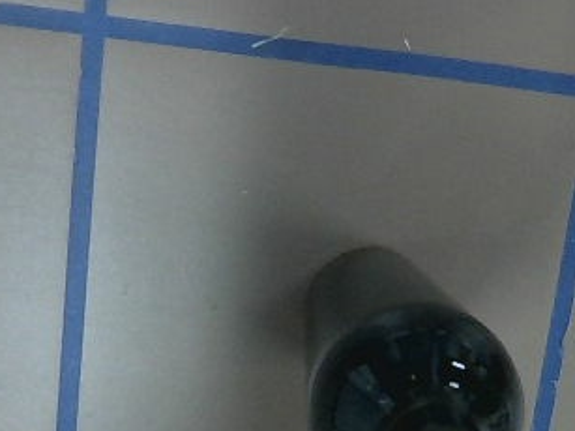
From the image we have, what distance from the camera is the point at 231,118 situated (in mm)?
417

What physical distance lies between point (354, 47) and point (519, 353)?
0.172m

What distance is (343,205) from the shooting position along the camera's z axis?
422 millimetres

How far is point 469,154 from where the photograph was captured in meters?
0.419

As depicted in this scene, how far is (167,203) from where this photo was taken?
1.383 ft

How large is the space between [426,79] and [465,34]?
0.090ft

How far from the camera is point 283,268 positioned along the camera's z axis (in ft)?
1.396

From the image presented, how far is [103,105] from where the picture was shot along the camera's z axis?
1.365ft

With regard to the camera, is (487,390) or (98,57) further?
(98,57)

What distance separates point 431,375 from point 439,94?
194 mm

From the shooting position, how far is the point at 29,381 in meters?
0.431

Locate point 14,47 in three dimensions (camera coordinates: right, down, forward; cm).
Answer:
(-12.4, -7.6, 41.3)

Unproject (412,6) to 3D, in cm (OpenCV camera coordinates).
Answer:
(5.9, -9.7, 41.2)

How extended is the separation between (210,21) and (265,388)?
0.586 ft

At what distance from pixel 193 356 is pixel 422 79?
0.574ft

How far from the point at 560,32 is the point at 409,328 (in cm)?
20.9

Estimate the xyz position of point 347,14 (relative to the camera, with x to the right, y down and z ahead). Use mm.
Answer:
(28, -93, 412)

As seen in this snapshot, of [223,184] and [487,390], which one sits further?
[223,184]

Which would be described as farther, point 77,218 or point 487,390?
point 77,218

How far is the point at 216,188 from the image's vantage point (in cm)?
42.1

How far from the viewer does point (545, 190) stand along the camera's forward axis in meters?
0.422
